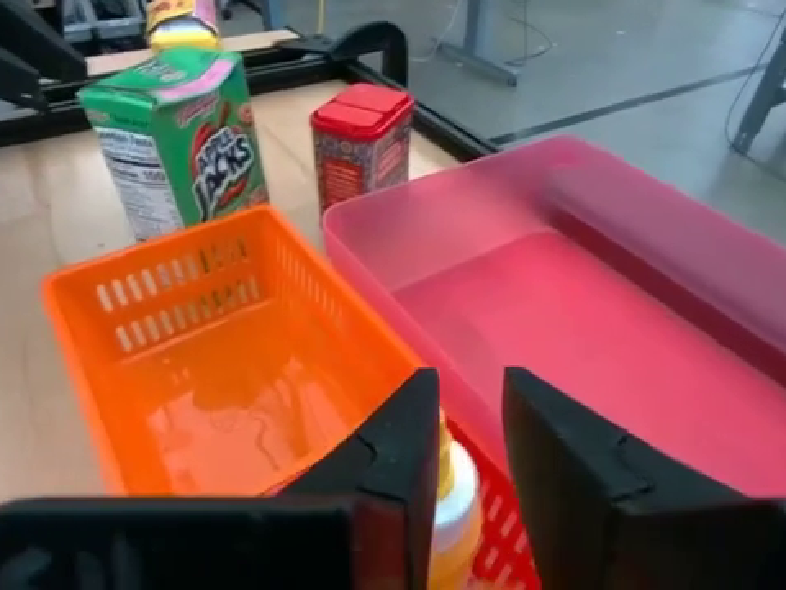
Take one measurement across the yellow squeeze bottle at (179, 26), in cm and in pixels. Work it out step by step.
Physical span: about 4.0 cm
Edge pixels: (146, 26), (216, 26)
Span in the image = 216 - 146 = 70 px
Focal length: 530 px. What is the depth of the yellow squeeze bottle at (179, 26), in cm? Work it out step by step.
Depth = focal length * physical span / span in the image = 530 * 4.0 / 70 = 30.3 cm
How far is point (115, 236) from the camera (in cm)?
34.9
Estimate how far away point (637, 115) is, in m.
2.532
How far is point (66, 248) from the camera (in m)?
0.338
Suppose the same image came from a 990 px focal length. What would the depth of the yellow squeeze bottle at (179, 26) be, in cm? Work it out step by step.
Depth = focal length * physical span / span in the image = 990 * 4.0 / 70 = 56.6 cm
